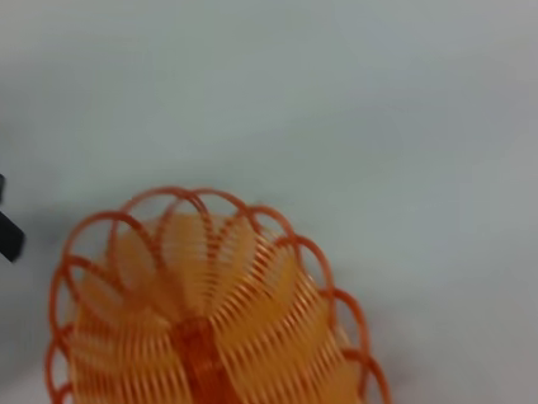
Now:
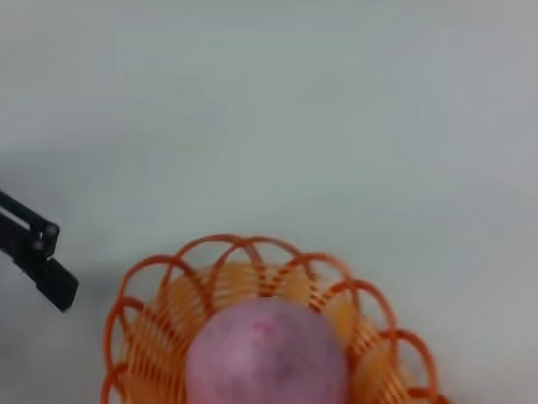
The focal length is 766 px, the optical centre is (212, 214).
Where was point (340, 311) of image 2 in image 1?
[283, 266]
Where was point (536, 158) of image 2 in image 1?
[492, 91]
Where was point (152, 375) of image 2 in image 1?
[99, 332]
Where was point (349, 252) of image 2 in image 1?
[300, 195]
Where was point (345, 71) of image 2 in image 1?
out of view
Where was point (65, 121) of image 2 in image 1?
[13, 45]
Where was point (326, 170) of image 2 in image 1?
[281, 105]
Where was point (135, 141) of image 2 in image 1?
[86, 70]
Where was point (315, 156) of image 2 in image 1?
[270, 89]
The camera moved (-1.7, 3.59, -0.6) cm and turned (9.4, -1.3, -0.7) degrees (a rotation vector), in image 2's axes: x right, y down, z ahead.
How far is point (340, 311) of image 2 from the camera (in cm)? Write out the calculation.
Same point in image 1: (283, 266)
Lens distortion: small
Corrected for the turn = (283, 266) rotated by (-9.4, 1.3, 0.7) degrees = (301, 396)
Parallax in y = 396 - 311 = 85 px
Pixels from centre = 396 - 214 = 182 px
Depth = (focal length * move down - pixels from centre * move ahead) / parallax = (766 * 3.59 - 182 * (-0.6)) / 85 = (2749.94 - (-109.2)) / 85 = 2859.14 / 85 = 33.6 cm
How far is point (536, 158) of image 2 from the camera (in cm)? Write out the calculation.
Same point in image 1: (492, 91)
Lens distortion: small
Corrected for the turn = (492, 91) rotated by (-9.4, 1.3, 0.7) degrees = (509, 221)
Parallax in y = 221 - 158 = 63 px
Pixels from centre = 221 - 214 = 7 px
Depth = (focal length * move down - pixels from centre * move ahead) / parallax = (766 * 3.59 - 7 * (-0.6)) / 63 = (2749.94 - (-4.2)) / 63 = 2754.14 / 63 = 43.7 cm
